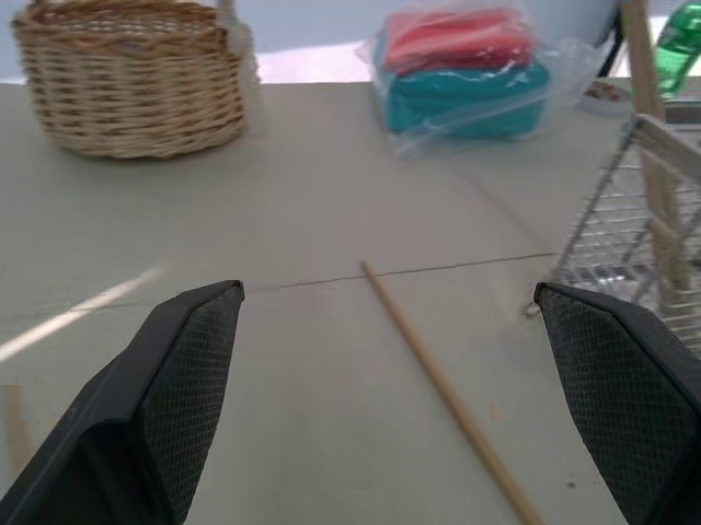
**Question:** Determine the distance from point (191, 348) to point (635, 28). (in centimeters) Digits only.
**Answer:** 24.9

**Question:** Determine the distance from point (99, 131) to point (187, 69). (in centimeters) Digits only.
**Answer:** 10.3

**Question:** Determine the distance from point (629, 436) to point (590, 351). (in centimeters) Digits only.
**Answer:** 1.6

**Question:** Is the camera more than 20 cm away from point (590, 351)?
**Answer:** no

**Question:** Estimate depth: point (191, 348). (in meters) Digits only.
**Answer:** 0.071

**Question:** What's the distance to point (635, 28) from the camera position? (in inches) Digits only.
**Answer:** 8.2

